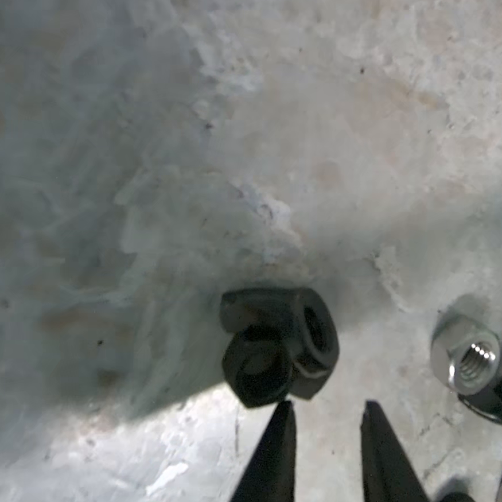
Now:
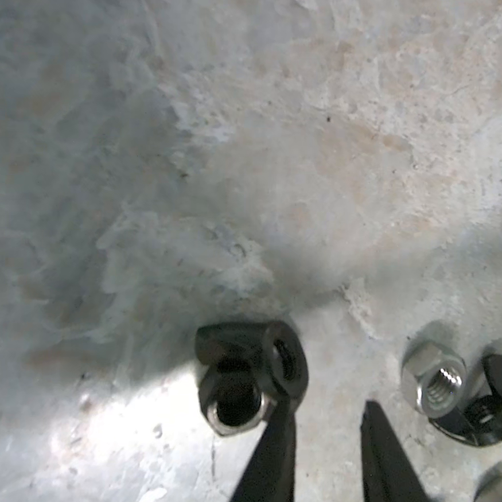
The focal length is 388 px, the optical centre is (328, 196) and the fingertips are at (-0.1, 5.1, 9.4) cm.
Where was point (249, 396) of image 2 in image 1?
[277, 366]
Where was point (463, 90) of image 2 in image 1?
out of view
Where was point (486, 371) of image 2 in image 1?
out of view
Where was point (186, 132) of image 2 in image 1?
[211, 79]
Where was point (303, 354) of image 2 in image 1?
[333, 324]
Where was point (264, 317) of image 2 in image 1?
[292, 284]
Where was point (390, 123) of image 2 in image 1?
[427, 78]
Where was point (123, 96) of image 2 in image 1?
[144, 34]
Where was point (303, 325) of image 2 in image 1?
[332, 294]
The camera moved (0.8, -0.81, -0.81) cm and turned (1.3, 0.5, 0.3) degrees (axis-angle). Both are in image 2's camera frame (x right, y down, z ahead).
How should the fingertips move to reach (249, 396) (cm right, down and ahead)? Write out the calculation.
In image 1: (277, 366)
Lens distortion: small
Without the rotation = (277, 366) rotated by (-1.3, -0.5, -0.3) degrees = (274, 377)
Parallax in x = 274 - 249 = 25 px
Pixels from centre = 274 - 328 = -54 px
Depth = (focal length · move right - pixels from centre · move ahead) / parallax = (388 · 0.8 - (-54) · (-0.81)) / 25 = (310.4 - 43.74) / 25 = 266.66 / 25 = 10.7 cm
Right of the camera ≈ -2.2 cm
Down from the camera ≈ 5.1 cm
From the fingertips = (right, down, depth) - fingertips = (-2.2, 5.1, 10.7) - (-0.1, 5.1, 9.4) = (-2.1, 0.0, 1.3) cm
Between the fingers? maybe
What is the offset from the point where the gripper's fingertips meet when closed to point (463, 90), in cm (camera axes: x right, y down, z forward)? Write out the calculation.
In image 1: out of view, so can't triangulate
Depth ≈ 13.1 cm
Right of the camera ≈ 4.6 cm
Down from the camera ≈ -3.4 cm
From the fingertips = (right, down, depth) - fingertips = (4.6, -3.4, 13.1) - (-0.1, 5.1, 9.4) = (4.7, -8.5, 3.7) cm
Between the fingers? no
